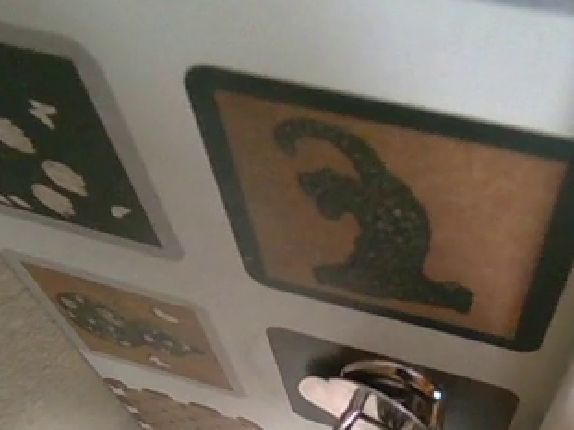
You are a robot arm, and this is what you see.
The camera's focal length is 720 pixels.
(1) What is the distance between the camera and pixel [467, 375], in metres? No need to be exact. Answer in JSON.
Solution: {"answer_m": 0.07}
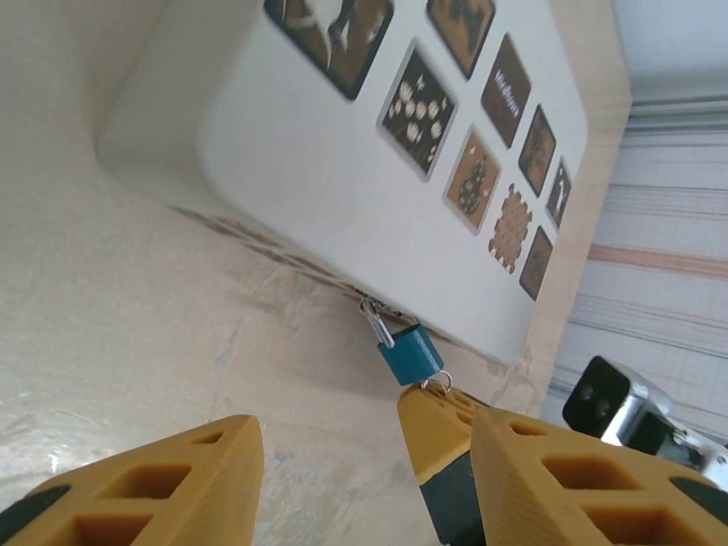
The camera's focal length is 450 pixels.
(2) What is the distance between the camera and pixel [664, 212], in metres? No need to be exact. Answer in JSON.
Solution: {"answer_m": 0.67}
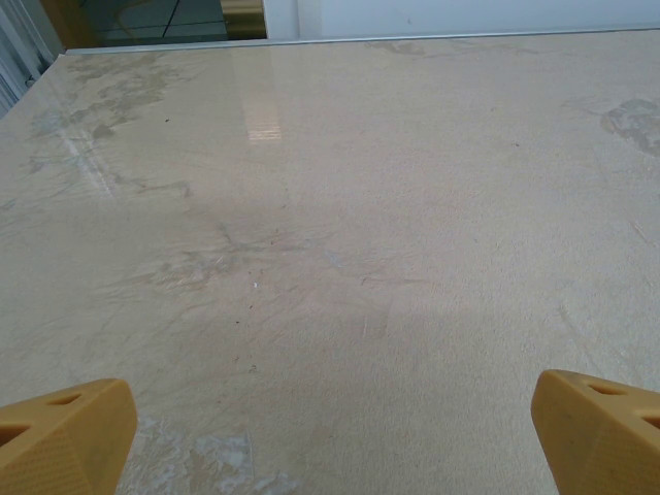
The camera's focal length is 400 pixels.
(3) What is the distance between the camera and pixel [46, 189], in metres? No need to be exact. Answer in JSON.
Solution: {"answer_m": 0.26}
